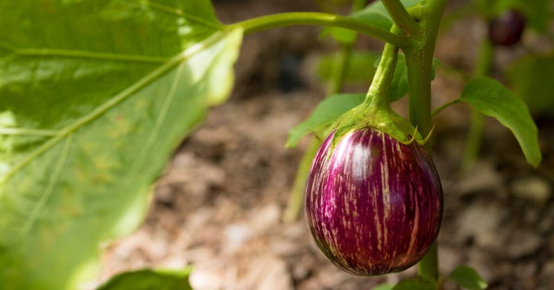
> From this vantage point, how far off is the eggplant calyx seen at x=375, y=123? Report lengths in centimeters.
45.5 centimeters
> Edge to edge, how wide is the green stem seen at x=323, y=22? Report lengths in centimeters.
0.6 centimeters
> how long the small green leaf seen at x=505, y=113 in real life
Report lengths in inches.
2.2 inches
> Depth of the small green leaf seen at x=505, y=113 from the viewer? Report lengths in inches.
19.2 inches
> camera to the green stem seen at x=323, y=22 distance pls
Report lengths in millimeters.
451 millimeters
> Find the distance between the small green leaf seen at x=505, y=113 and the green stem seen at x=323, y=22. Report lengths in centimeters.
11.3 centimeters
